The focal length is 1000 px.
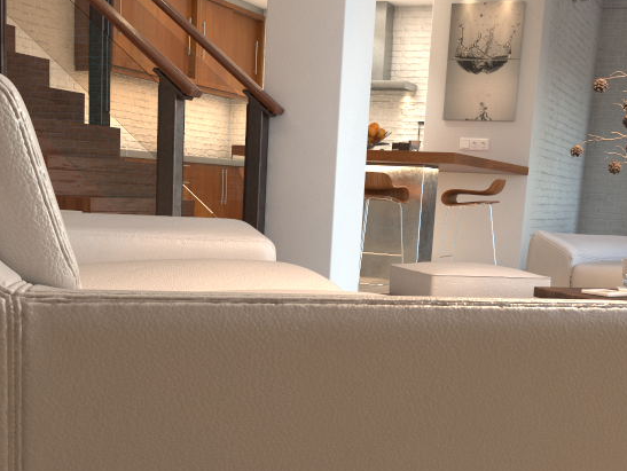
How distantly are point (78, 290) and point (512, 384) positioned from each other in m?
0.49

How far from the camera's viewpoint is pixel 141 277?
2.30m

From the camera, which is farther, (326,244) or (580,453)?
(326,244)

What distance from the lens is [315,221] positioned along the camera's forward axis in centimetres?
546

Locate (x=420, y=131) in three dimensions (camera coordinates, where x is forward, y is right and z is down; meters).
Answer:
(12.41, 1.28, -1.22)

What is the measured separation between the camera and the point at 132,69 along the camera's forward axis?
4.77 meters

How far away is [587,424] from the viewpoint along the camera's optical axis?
114cm

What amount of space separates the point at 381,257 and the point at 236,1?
5.95 meters

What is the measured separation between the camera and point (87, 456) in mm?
977

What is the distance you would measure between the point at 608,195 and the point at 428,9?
3.05 m

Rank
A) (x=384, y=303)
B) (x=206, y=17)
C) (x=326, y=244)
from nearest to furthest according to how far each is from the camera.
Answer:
1. (x=384, y=303)
2. (x=326, y=244)
3. (x=206, y=17)

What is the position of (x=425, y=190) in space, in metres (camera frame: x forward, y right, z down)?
(7.48, 0.82, -0.31)

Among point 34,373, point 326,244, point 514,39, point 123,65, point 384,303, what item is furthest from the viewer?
point 514,39

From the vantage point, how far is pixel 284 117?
18.1ft

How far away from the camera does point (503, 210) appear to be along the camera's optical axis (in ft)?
30.4

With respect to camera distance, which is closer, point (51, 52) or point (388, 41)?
point (51, 52)

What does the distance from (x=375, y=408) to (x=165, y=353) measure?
0.24 m

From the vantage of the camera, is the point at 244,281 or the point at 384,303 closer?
the point at 384,303

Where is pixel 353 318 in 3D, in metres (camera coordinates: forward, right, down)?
(1.06, 0.04, 0.09)

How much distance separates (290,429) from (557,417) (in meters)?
0.32

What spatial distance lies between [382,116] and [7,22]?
792cm

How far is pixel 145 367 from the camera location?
0.99 meters

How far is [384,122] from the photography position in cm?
1259
